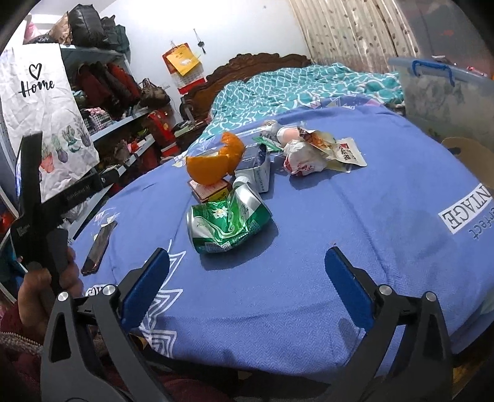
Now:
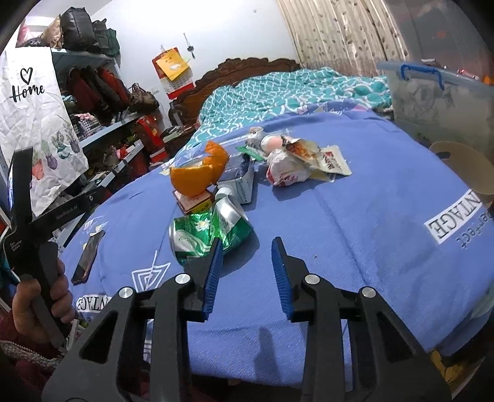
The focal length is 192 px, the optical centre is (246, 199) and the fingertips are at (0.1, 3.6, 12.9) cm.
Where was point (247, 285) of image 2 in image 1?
[266, 272]
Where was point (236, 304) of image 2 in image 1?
[255, 291]
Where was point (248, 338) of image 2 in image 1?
[267, 326]
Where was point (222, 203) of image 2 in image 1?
[241, 189]
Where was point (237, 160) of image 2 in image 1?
[254, 151]
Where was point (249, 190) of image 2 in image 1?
[266, 179]
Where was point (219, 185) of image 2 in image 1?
[237, 174]
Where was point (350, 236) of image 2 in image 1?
[368, 224]
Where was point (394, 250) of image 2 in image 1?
[410, 238]
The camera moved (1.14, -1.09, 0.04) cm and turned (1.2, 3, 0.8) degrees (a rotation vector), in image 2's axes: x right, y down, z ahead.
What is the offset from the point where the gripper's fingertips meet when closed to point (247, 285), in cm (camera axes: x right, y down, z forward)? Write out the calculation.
Same point in image 1: (266, 272)
Lens distortion: too large to triangulate
Depth by eye ≈ 19.1 cm
Right of the camera ≈ 0.1 cm
Down from the camera ≈ 9.2 cm
Offset = (right, down, depth) − fingertips = (0.1, 9.2, 19.1) − (0.1, 3.6, 12.9) = (0.0, 5.6, 6.2) cm
If I closed now, would that point be between the fingertips? no
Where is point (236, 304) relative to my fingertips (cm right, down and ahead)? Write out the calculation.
Same point in image 1: (255, 291)
Lens distortion: too large to triangulate
Depth by eye ≈ 17.6 cm
Right of the camera ≈ -1.0 cm
Down from the camera ≈ 10.7 cm
Offset = (right, down, depth) − fingertips = (-1.0, 10.7, 17.6) − (0.1, 3.6, 12.9) = (-1.1, 7.1, 4.7) cm
If I closed now, would that point be between the fingertips? no
